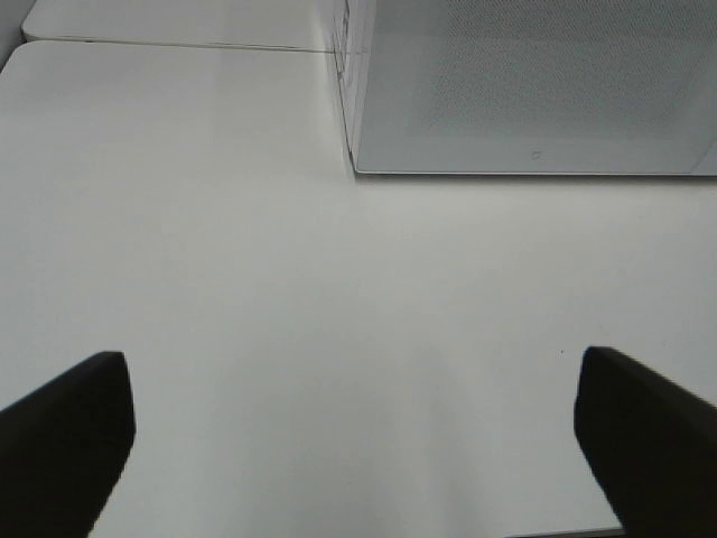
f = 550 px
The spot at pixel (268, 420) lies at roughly 36.4 cm from the camera.
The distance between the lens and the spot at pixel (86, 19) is 68.8 cm.
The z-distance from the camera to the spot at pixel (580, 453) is 37.0 cm.
